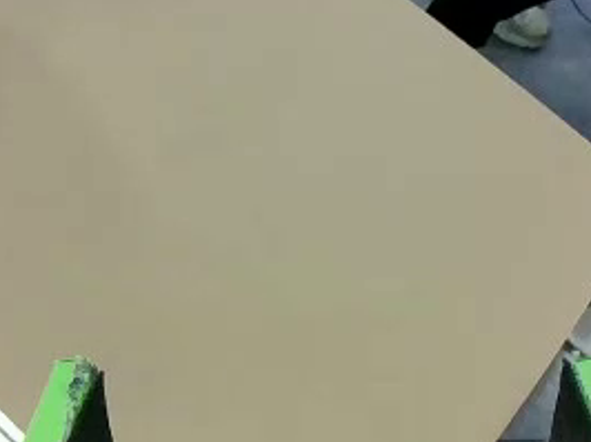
The spot at (x=52, y=227) appears at a camera distance of seventy-three centimetres.
The direct distance between the spot at (x=294, y=201) and the spot at (x=423, y=21) works out to twenty-five centimetres.
distance from the spot at (x=52, y=227) to the spot at (x=18, y=76) is roughly seventeen centimetres
The distance between the lens and the spot at (x=294, y=201) is seventy-seven centimetres.
The range from the camera to the spot at (x=29, y=365) is sixty-nine centimetres.
